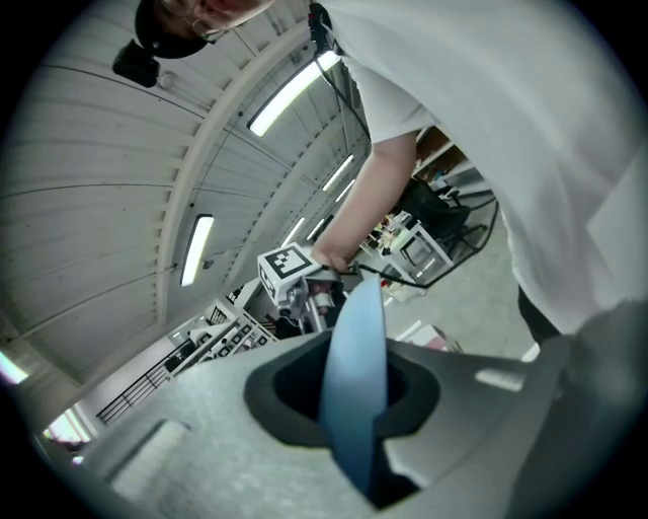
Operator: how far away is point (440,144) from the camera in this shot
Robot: Approx. 2.04 m
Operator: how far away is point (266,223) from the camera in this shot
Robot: Approx. 3.27 m
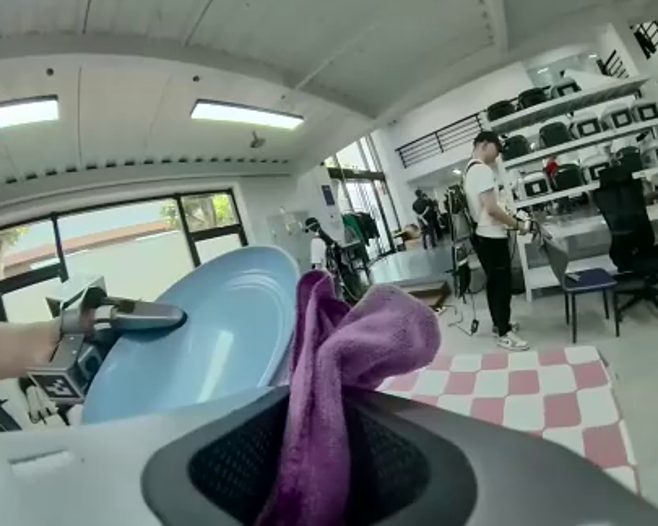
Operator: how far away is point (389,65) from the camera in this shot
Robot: Approx. 2.34 m
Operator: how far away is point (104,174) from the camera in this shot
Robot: Approx. 2.25 m
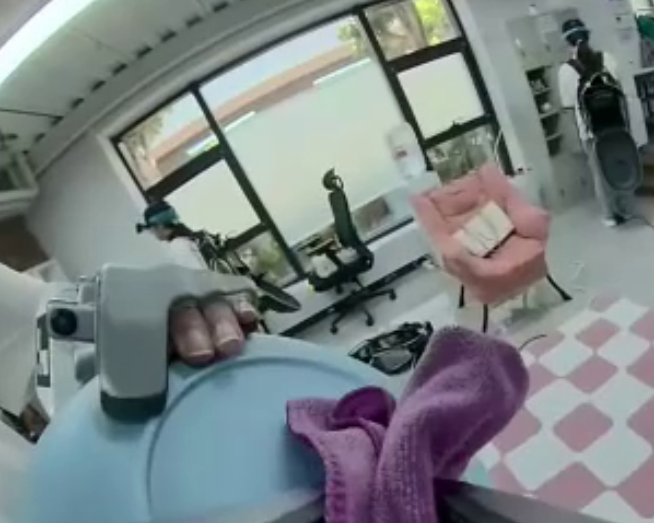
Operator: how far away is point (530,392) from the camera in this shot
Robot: Approx. 0.48 m
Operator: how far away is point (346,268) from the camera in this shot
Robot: Approx. 2.77 m
